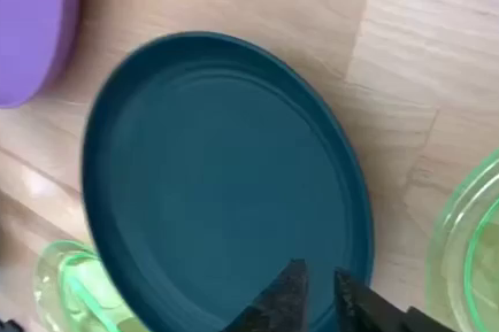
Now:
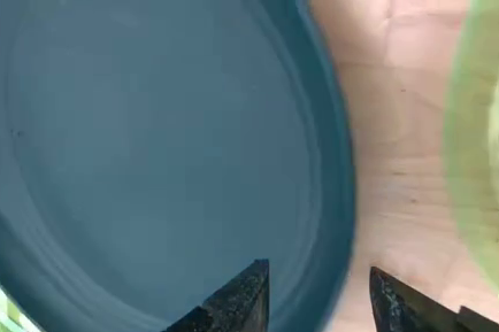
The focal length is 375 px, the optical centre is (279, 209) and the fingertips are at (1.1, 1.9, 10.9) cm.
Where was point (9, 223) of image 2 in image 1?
[121, 234]
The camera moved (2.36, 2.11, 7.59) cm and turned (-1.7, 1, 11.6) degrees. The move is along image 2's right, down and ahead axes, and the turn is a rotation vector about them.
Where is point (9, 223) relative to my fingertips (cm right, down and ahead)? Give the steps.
Match in image 1: (121, 234)
Lens distortion: small
With the camera's turn undone = (121, 234) rotated by (1.7, -1, -11.6) degrees = (121, 255)
Parallax in x = 121 − 9 = 112 px
Pixels from centre = 121 − 279 = -158 px
Depth = (focal length × move right − pixels from centre × move ahead) ÷ parallax = (375 × 2.36 − (-158) × 7.59) ÷ 112 = (885 − (-1199.22)) ÷ 112 = 2084.22 ÷ 112 = 18.6 cm
Right of the camera ≈ -13.6 cm
Down from the camera ≈ 0.7 cm
Offset = (right, down, depth) − fingertips = (-13.6, 0.7, 18.6) − (1.1, 1.9, 10.9) = (-14.7, -1.2, 7.7) cm
Would closing now pinch that exact spot? no
